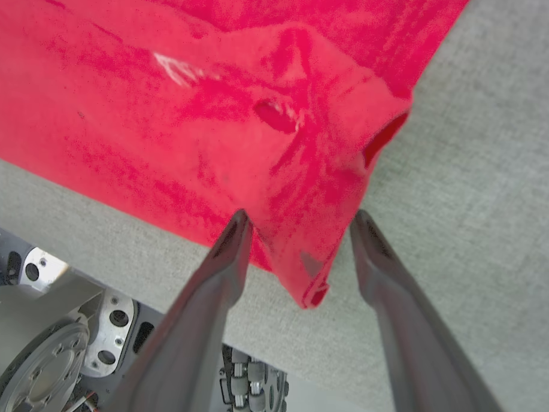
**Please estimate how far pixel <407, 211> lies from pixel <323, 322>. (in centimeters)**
Looks like 6.6 centimeters.

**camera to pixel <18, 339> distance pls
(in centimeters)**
25.7 centimeters.

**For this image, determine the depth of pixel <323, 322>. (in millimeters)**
Approximately 139 millimeters.

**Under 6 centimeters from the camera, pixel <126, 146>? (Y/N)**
N

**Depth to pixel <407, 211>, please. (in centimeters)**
About 11.3 centimeters from the camera.

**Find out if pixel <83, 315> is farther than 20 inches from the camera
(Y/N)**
N

